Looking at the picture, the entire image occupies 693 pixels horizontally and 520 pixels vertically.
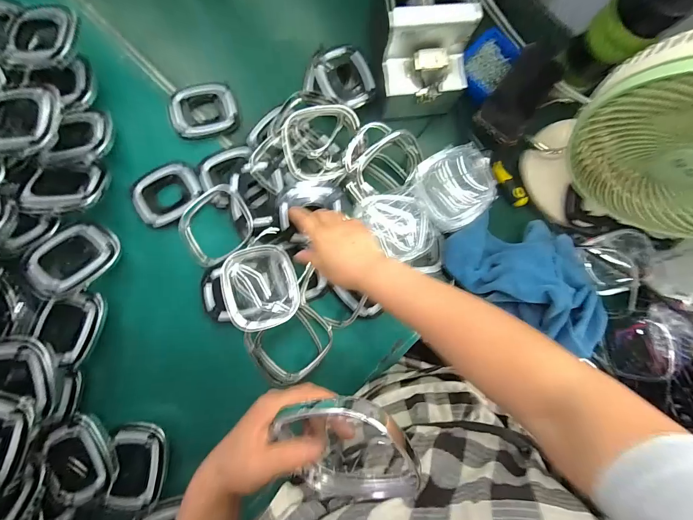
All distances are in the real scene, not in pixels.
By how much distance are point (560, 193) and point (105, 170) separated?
2.452ft

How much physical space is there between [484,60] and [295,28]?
0.599 m

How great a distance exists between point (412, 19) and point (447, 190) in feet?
0.773

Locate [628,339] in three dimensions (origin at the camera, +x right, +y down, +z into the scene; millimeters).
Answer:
(464, 131, 519)

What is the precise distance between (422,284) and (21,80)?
2.238ft

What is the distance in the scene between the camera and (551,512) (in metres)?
0.193

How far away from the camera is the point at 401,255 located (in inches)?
19.43

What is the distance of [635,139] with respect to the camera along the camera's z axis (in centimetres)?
34.8

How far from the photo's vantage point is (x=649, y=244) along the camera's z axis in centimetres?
51.3

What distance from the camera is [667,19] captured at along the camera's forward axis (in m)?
0.413

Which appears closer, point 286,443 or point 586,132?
point 286,443

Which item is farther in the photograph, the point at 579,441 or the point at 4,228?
the point at 4,228

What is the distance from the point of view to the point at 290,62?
0.939 metres

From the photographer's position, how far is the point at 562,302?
476 mm

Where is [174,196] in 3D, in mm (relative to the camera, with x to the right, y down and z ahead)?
(-285, -105, 523)

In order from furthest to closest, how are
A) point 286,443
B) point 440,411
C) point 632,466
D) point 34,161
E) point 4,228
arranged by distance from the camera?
1. point 34,161
2. point 4,228
3. point 440,411
4. point 286,443
5. point 632,466

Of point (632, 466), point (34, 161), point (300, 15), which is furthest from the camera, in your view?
point (300, 15)

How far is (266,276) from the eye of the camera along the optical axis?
0.504 meters

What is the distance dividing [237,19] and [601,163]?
0.912 m

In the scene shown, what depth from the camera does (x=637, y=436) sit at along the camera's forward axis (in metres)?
0.195

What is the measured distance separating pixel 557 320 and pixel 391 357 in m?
0.265

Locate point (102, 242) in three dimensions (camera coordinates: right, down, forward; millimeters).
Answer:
(-379, -28, 491)

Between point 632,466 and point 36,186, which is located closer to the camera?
point 632,466
